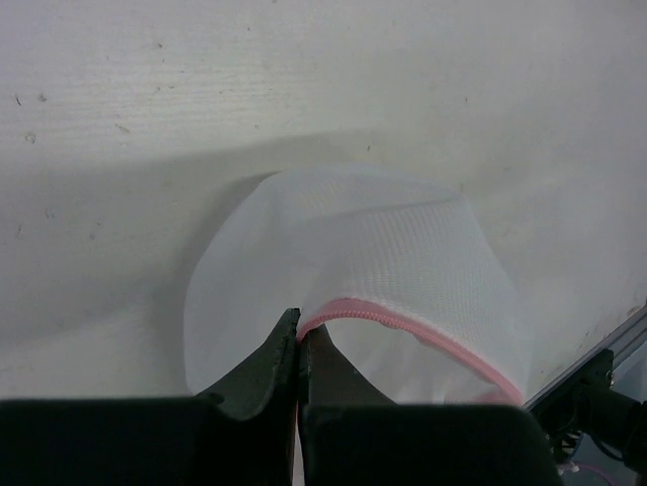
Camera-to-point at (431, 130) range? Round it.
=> Depth: 0.28 meters.
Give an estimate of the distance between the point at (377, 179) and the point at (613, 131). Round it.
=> Roughly 0.36 meters.
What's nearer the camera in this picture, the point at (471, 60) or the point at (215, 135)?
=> The nearer one is the point at (215, 135).
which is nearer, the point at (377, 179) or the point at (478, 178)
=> Pretty sure it's the point at (377, 179).
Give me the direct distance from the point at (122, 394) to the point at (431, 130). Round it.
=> 0.25 meters or so.
